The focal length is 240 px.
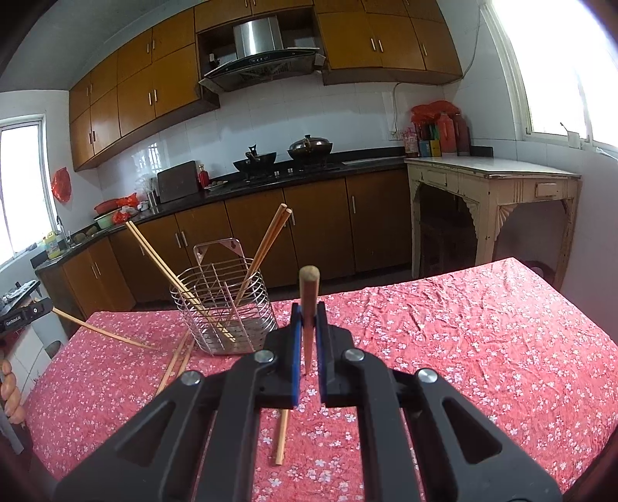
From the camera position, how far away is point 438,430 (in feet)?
0.142

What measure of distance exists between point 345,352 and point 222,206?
1470 millimetres

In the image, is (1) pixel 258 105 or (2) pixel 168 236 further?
(1) pixel 258 105

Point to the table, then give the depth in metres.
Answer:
(483, 328), 0.291 metres

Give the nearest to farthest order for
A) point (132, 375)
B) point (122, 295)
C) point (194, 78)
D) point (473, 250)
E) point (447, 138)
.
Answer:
point (132, 375), point (473, 250), point (194, 78), point (447, 138), point (122, 295)

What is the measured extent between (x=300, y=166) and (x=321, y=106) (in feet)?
1.958

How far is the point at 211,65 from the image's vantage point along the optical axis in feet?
4.585

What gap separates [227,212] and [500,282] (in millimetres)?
1424

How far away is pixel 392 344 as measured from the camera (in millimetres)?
320

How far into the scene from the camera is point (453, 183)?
0.811 m

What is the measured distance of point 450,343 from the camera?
29.1cm

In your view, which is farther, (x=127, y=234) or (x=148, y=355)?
(x=127, y=234)

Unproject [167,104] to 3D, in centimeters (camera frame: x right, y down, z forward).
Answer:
(-103.9, -109.4, 127.4)

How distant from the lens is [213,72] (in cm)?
115.2

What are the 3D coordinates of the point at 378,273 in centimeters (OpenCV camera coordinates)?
(50.8, 15.9, 165.6)

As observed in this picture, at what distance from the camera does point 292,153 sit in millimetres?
1533

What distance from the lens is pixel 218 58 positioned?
4.698 feet

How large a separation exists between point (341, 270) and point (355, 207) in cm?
44.8
